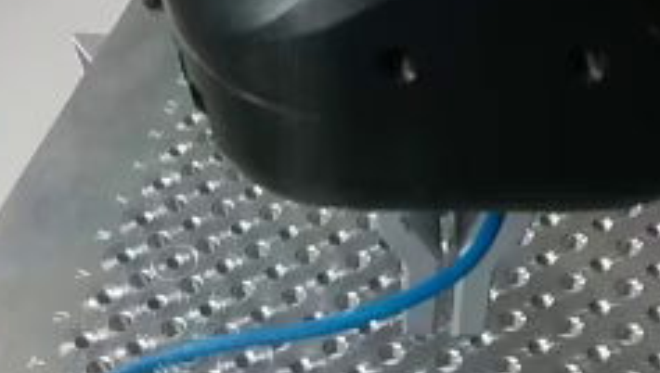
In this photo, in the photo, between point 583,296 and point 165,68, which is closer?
point 583,296

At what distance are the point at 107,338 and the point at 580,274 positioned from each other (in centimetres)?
17.1

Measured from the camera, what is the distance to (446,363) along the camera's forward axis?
283 mm

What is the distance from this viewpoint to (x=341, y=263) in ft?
1.025

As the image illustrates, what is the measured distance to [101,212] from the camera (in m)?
0.348

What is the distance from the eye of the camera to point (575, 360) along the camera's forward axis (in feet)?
0.912

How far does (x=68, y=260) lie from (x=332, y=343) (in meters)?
0.112

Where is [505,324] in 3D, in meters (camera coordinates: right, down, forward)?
(0.062, 0.049, 0.294)

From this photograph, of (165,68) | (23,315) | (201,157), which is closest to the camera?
(23,315)

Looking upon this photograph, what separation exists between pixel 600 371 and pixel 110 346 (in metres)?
0.168

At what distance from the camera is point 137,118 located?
0.389m

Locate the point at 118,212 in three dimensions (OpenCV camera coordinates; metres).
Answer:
(-0.085, 0.011, 0.347)

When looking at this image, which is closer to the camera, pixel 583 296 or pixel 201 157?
pixel 583 296

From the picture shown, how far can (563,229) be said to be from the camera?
12.49 inches

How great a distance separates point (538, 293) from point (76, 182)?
0.196m

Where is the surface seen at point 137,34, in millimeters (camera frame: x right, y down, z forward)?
(-94, -74, 436)

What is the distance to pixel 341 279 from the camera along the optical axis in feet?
1.009

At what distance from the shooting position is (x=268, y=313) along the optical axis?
30.2 centimetres

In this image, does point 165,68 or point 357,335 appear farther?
point 165,68

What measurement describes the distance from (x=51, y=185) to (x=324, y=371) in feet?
0.507

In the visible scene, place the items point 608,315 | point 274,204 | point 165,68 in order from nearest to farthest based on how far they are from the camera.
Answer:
point 608,315, point 274,204, point 165,68

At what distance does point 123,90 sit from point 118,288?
0.121 metres

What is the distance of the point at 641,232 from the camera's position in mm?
314
